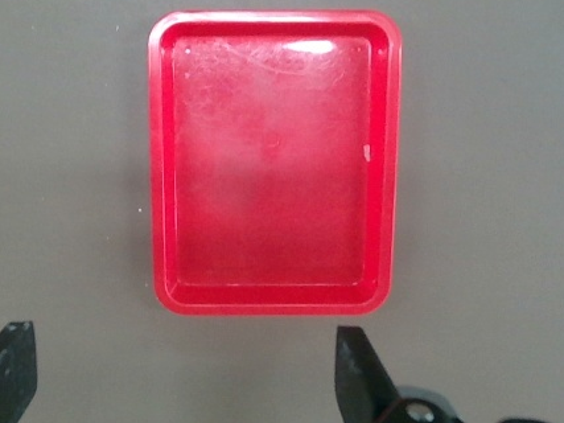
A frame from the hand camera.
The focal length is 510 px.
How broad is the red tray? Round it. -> Approx. 0.26 m.
